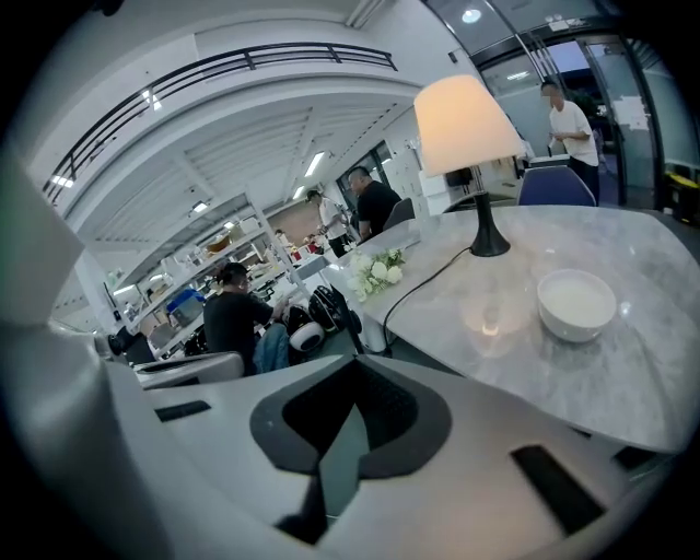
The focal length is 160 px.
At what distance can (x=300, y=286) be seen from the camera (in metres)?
1.687

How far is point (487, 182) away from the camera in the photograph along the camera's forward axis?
2.088 meters

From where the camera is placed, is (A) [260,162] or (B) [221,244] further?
(A) [260,162]

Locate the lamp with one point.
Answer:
[466,121]

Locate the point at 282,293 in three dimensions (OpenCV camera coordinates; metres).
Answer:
(-0.907, 0.225, 1.999)

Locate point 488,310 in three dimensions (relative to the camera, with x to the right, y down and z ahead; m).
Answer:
(0.204, 0.052, 0.210)

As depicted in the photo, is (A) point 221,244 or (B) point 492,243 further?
(A) point 221,244

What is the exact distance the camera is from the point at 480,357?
16.1 centimetres

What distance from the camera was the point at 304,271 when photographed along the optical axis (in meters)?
2.555

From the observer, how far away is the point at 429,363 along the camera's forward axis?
0.876m

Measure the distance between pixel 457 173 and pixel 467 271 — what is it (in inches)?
114.22

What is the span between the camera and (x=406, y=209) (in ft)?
4.456

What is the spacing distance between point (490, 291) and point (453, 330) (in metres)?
0.104

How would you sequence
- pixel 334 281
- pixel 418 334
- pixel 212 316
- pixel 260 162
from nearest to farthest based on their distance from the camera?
pixel 418 334
pixel 334 281
pixel 212 316
pixel 260 162

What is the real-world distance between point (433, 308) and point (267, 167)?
4.207 meters

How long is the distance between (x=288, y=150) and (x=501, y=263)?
3950mm

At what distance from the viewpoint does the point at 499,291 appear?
225 millimetres

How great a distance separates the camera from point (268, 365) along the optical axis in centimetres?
96.8
